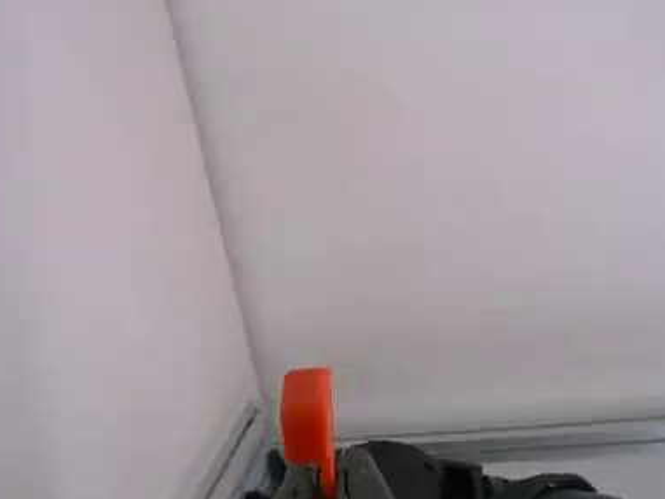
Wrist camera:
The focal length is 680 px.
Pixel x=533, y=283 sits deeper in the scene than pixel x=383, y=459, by 24.3 inches.
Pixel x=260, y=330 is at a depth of 40.0 inches.
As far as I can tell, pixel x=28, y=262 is 21.8 inches from the camera.
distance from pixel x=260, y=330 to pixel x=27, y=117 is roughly 20.5 inches
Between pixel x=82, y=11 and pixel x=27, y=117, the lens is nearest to pixel x=27, y=117.
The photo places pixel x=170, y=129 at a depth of 33.4 inches.
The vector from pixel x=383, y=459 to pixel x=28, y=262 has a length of 15.1 inches.
